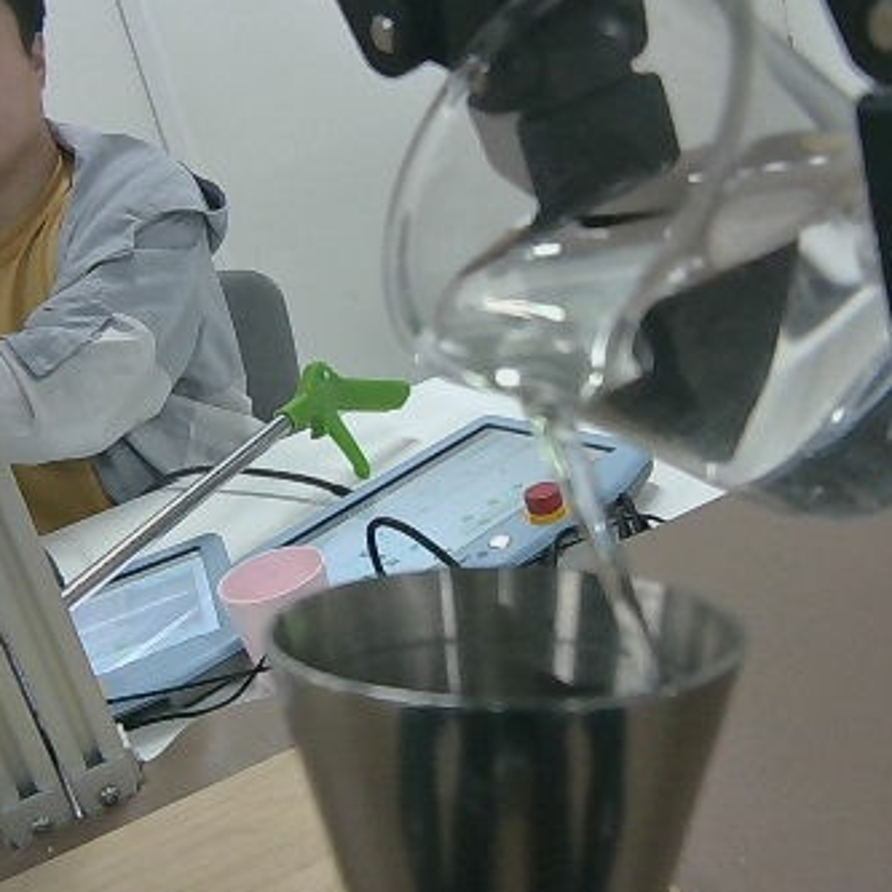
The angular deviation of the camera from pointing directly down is 69°.
